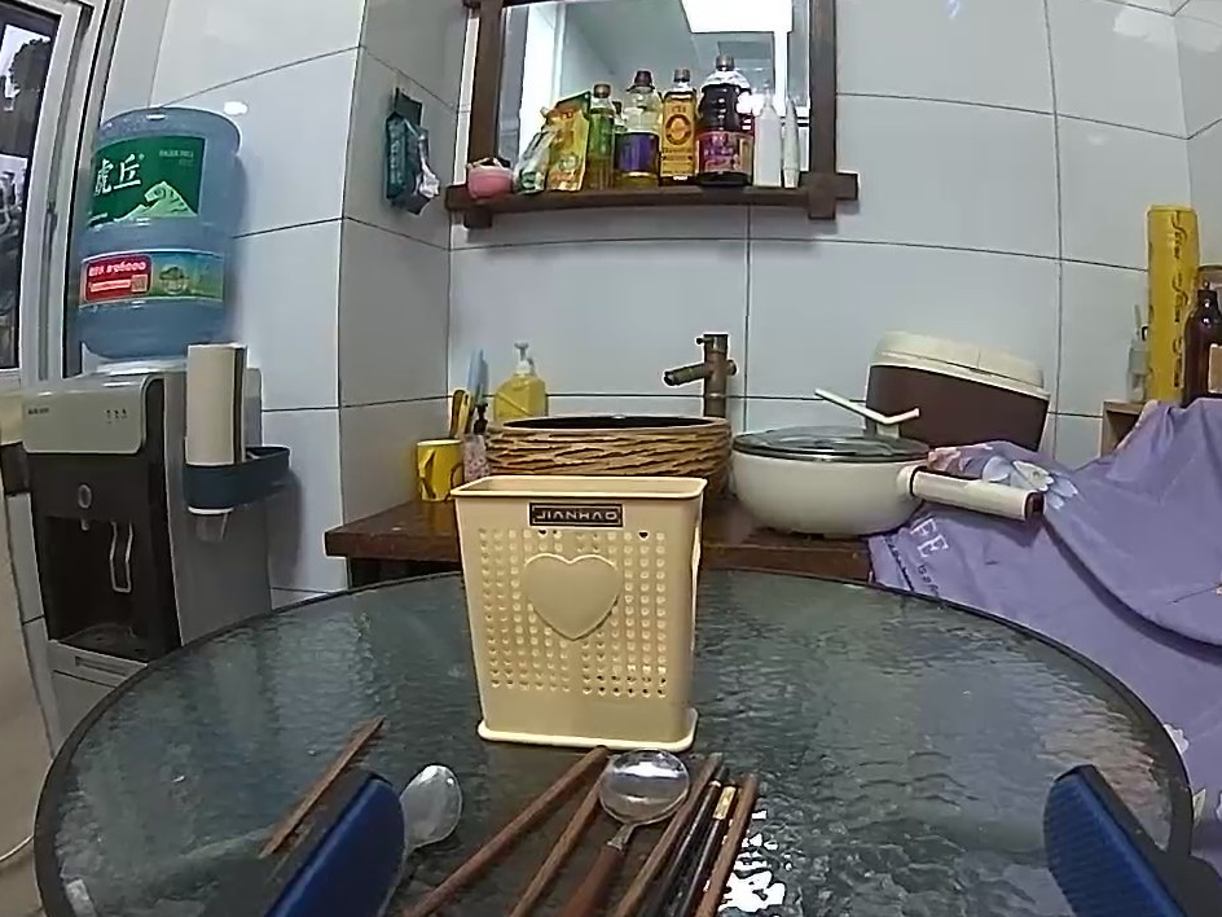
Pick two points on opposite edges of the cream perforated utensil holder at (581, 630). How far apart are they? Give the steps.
Real size ≈ 13.4 cm
Edge pixels: (469, 609), (694, 614)
Size in pixels = sqrt((694 - 469)^2 + (614 - 609)^2) = 225 px
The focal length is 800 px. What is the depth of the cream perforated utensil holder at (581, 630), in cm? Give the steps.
Distance = focal length * real size / size in pixels = 800 * 13.4 / 225 = 47.6 cm
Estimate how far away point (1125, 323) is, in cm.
137.1
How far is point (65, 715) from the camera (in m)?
0.976
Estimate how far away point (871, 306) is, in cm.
142.0
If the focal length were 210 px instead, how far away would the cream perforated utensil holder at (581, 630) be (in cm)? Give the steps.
Distance = focal length * real size / size in pixels = 210 * 13.4 / 225 = 12.5 cm
